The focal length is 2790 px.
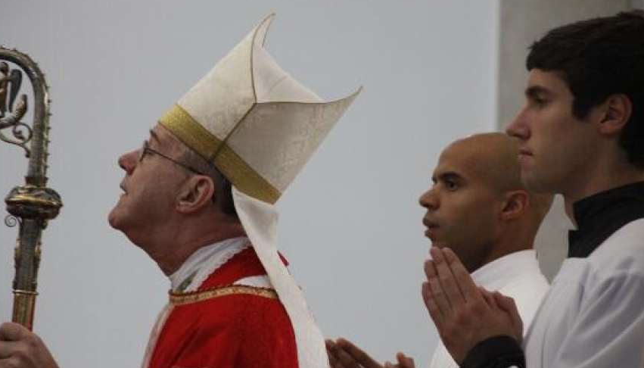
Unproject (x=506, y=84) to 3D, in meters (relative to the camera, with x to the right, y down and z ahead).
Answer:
(0.89, -0.48, 13.37)

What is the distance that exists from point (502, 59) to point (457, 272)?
24.1ft

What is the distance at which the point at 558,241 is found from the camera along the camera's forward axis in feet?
42.0

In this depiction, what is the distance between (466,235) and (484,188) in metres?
0.22

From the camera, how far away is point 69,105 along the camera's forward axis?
14447 mm

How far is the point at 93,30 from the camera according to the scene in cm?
1458

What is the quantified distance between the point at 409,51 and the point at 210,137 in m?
6.97

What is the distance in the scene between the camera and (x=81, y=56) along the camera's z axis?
14541 millimetres

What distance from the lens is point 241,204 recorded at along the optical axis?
7.14 metres

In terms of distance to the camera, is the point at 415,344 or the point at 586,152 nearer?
the point at 586,152

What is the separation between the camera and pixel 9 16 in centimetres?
1462

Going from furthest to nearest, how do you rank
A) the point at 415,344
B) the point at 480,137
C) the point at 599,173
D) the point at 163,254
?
the point at 415,344, the point at 480,137, the point at 163,254, the point at 599,173

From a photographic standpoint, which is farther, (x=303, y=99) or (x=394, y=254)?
(x=394, y=254)

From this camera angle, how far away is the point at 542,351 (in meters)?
5.83

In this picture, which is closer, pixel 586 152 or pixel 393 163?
pixel 586 152

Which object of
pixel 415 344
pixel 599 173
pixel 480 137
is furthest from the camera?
pixel 415 344

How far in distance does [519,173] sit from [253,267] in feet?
7.07

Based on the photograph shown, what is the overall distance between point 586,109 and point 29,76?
197cm

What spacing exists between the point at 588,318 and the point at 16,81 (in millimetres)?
2370

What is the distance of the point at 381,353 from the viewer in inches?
541

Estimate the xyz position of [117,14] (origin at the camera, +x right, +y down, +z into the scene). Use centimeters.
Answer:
(-107, -89, 1458)

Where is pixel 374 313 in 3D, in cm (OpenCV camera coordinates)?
(26, 65, 1391)

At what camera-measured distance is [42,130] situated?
7383mm
